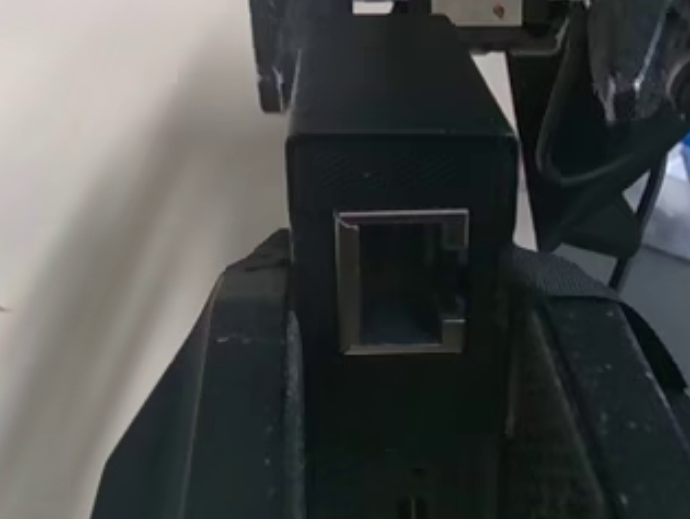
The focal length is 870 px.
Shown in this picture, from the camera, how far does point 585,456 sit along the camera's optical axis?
0.065m

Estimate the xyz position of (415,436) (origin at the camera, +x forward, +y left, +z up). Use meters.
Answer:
(0.086, -0.007, -0.017)

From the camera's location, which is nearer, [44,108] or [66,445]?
[66,445]

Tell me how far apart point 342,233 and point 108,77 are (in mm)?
250

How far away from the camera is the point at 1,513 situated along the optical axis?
0.162 meters

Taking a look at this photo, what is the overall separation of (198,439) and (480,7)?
0.428 ft

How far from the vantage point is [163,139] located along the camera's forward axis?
0.286m

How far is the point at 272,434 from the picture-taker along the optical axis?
6.5cm

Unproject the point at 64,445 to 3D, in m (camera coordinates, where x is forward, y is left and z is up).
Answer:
(0.180, 0.058, -0.038)

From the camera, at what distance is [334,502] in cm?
8.8

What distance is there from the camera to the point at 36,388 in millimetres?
188

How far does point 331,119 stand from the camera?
80 mm

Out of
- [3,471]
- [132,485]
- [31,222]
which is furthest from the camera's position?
[31,222]

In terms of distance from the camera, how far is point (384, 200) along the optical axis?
0.256 feet

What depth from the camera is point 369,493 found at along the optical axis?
88 mm

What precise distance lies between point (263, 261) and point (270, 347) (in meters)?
0.015

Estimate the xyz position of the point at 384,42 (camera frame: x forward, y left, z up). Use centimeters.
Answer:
(10.5, -0.5, 2.7)

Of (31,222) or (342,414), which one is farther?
(31,222)

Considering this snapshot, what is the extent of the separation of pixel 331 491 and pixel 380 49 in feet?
0.167

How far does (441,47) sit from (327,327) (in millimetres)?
42

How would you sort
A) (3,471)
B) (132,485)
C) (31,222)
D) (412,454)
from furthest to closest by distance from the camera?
(31,222)
(3,471)
(412,454)
(132,485)

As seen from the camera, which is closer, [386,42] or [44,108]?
[386,42]
